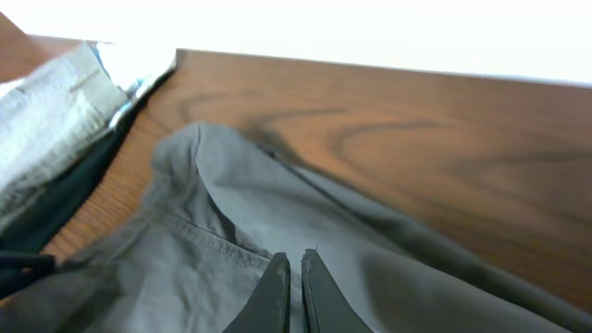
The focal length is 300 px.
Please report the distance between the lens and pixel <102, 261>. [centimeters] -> That's 21.7 centimeters.
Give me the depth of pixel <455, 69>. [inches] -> 11.0 inches from the camera.
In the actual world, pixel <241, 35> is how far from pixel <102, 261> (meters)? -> They're about 0.285 meters apart.
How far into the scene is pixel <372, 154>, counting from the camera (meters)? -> Estimated at 0.260 meters.
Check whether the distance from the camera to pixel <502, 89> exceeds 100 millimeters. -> Yes
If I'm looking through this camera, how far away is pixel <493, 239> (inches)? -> Pixel <493, 239> sits about 7.8 inches away.
